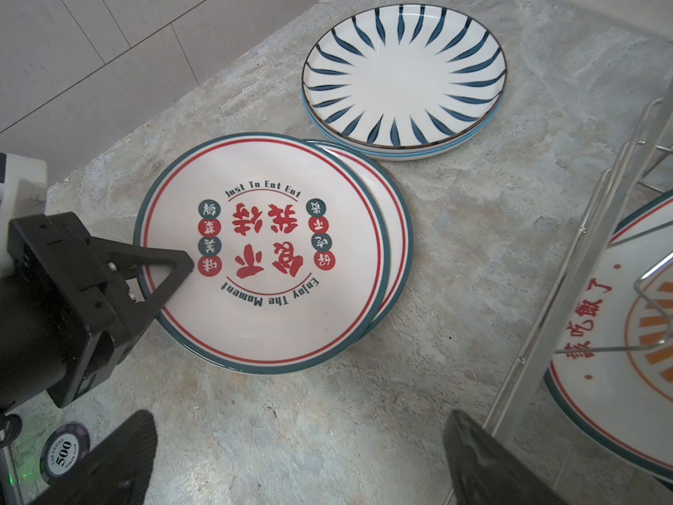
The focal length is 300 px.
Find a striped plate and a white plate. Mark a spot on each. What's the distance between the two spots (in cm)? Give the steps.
Striped plate: at (405, 72), depth ~ 33.1 cm
White plate: at (272, 217), depth ~ 26.9 cm
Gap across the image ~ 20.9 cm
Depth gap = 33.1 - 26.9 = 6.2 cm
Straight-line distance = sqrt(gap across the image**2 + depth gap**2) = sqrt(20.9**2 + 6.2**2) = 21.8 cm
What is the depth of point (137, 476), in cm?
8.2
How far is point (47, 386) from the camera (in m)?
0.156
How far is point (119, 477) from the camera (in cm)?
7.4
